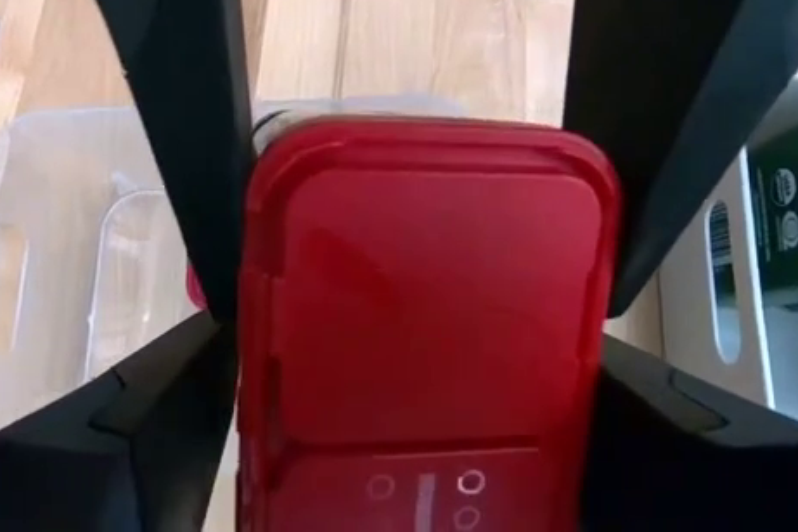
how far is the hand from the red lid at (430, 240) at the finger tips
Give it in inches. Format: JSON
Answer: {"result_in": 1.9}
